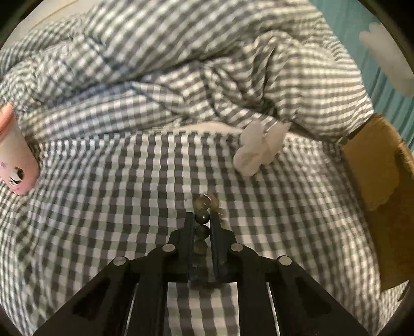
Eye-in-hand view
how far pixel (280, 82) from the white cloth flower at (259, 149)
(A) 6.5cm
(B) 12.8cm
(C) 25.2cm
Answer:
(B)
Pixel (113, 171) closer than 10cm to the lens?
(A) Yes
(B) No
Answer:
(B)
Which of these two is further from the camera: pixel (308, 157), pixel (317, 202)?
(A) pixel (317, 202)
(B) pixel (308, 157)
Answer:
(B)
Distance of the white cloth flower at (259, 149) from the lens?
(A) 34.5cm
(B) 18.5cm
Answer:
(B)
